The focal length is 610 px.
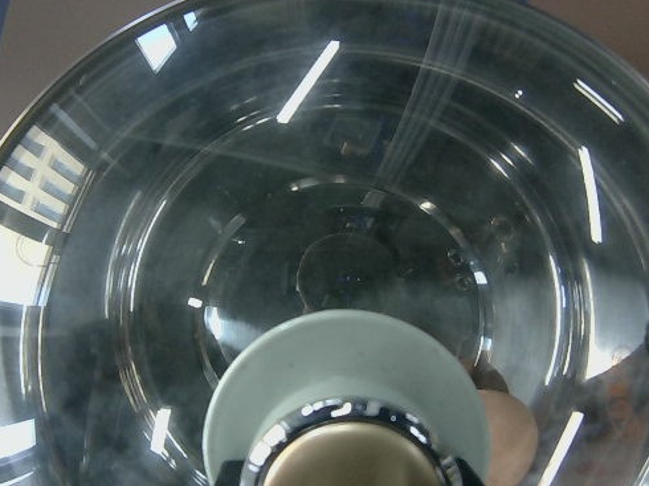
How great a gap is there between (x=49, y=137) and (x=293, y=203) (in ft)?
0.37

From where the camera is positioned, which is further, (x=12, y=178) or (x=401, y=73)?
(x=401, y=73)

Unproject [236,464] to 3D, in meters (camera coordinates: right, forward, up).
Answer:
(-0.022, 0.148, -0.055)

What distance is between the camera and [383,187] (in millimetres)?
269

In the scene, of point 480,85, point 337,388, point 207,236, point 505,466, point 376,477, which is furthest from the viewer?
point 207,236

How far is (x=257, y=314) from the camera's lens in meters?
0.28

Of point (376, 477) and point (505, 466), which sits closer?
point (376, 477)

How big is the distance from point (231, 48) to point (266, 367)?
0.10m

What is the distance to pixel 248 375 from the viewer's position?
0.15 meters

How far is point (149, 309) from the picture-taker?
0.26 meters

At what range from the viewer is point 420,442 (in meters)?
0.13

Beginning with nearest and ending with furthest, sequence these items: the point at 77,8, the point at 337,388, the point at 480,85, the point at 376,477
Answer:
the point at 376,477 < the point at 337,388 < the point at 480,85 < the point at 77,8

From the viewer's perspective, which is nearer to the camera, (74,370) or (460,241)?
(74,370)

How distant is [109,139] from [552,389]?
199 mm

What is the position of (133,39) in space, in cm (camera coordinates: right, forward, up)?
(-5.5, 17.6, 5.9)

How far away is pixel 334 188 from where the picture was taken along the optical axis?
270mm

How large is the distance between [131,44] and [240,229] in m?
0.11

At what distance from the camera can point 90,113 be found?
0.615ft

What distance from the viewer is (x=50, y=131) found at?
18.3 centimetres

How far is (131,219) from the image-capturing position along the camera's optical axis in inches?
9.32

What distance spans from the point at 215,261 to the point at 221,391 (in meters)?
0.13

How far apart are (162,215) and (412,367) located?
134mm

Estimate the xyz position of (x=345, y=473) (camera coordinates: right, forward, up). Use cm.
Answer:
(0.4, 13.1, -5.0)
